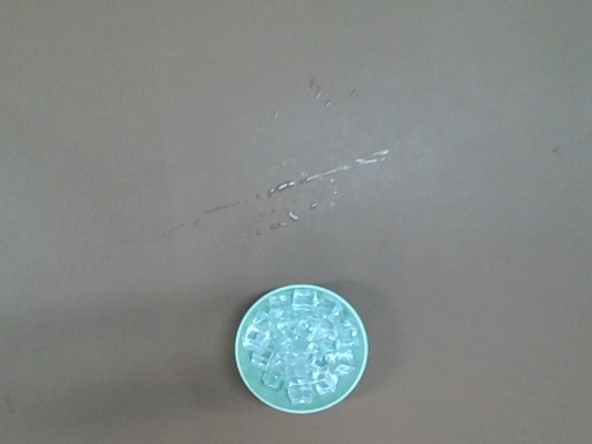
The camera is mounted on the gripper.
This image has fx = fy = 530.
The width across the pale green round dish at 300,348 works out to 13.6 centimetres.
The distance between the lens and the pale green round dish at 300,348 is 55.8 centimetres.
